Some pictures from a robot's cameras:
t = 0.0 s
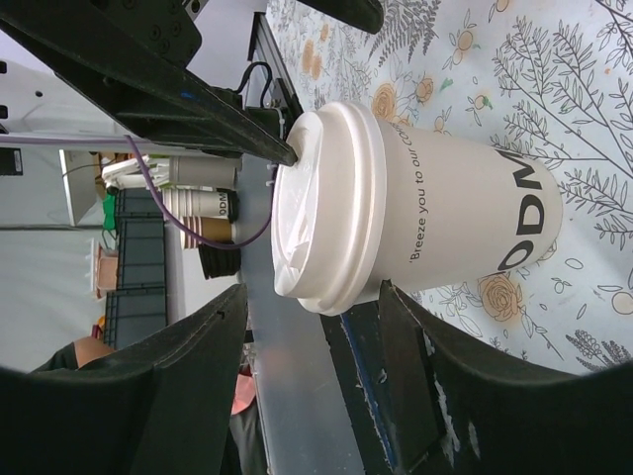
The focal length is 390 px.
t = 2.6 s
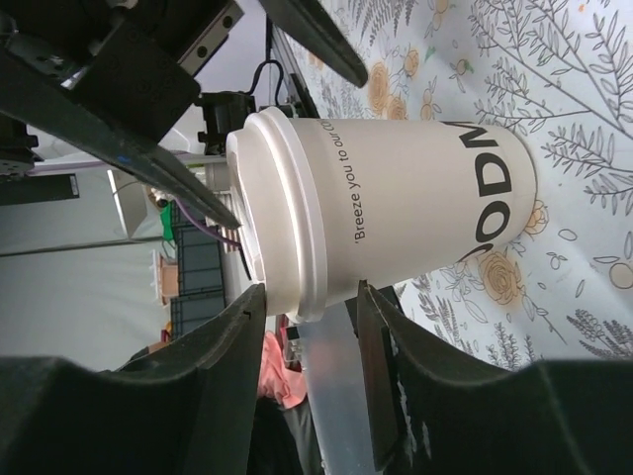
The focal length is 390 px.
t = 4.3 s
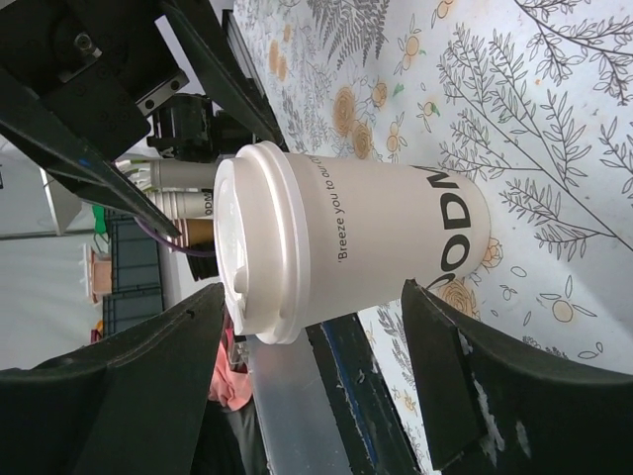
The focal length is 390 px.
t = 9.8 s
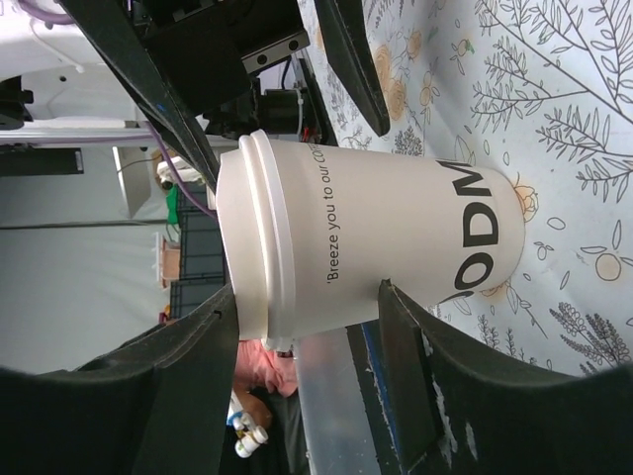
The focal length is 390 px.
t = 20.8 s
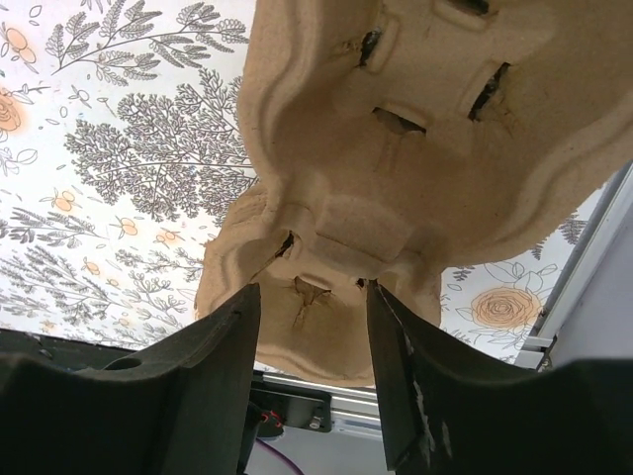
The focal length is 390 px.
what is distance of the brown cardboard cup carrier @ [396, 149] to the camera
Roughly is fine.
15 cm

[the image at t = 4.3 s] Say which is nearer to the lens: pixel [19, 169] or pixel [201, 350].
Pixel [201, 350]

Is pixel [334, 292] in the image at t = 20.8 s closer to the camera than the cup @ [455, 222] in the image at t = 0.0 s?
No

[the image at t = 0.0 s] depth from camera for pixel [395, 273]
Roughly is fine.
15 cm

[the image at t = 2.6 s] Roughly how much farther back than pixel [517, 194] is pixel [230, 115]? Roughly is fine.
34 cm

